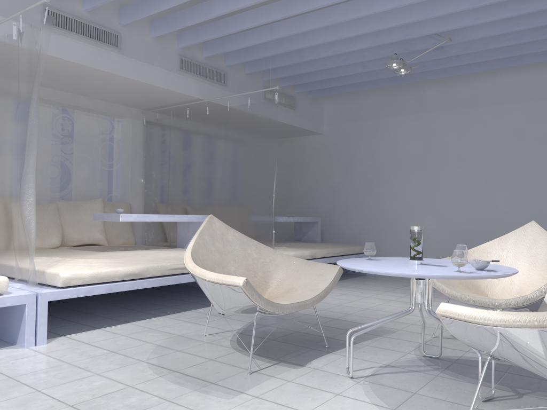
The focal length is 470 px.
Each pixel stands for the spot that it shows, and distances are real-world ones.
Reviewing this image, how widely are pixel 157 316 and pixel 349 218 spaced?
12.9 ft

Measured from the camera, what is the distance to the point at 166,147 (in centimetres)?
541

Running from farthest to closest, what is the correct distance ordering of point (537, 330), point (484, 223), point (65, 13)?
point (484, 223)
point (65, 13)
point (537, 330)

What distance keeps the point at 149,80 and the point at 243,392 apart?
3.38 metres

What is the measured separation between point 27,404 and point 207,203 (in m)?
3.26

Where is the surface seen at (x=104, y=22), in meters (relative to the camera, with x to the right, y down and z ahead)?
(-1.48, -1.60, 4.15)

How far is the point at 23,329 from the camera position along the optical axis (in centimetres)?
263

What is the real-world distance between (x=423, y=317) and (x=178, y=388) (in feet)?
4.31

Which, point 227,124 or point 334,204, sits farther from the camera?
point 334,204

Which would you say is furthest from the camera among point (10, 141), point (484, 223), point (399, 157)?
point (399, 157)

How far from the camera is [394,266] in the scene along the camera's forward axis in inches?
86.8

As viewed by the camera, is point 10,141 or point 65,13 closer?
point 10,141

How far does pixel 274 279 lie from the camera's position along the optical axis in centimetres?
294

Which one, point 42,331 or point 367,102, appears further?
point 367,102

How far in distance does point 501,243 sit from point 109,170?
13.9ft

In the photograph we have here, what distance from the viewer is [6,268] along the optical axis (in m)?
2.93

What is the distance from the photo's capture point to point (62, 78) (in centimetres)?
440

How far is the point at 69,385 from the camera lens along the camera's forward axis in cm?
207

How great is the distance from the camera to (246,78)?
224 inches

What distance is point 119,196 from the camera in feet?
18.6

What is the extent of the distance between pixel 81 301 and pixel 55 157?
180 centimetres

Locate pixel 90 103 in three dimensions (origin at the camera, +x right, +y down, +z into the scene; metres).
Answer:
(-1.99, -1.11, 5.14)

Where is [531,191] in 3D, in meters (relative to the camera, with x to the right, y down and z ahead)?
(2.96, -0.16, 5.45)
